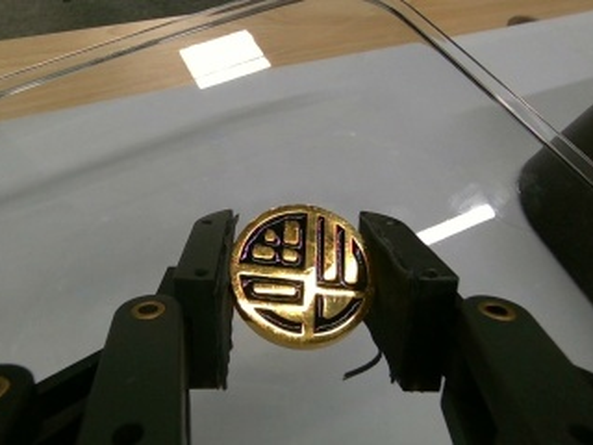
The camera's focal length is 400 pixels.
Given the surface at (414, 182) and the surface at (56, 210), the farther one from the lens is the surface at (414, 182).
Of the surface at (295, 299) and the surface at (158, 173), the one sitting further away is the surface at (158, 173).
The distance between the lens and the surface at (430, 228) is 22.7 centimeters.
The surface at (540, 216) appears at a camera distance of 23.3 centimeters.
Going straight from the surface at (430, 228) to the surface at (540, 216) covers 6.2 centimeters.
